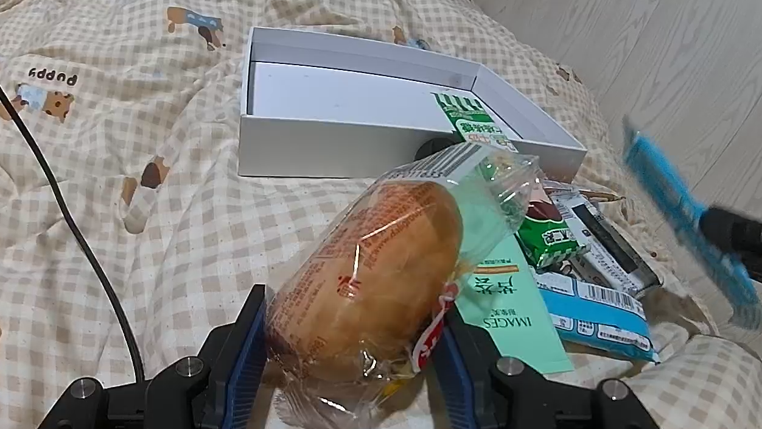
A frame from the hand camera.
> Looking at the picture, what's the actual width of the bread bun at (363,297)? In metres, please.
0.033 metres
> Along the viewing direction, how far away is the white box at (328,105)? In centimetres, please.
30.4 centimetres
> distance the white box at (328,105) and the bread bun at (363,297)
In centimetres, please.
24.6 centimetres
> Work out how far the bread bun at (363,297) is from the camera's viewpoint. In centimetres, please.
8.0 centimetres
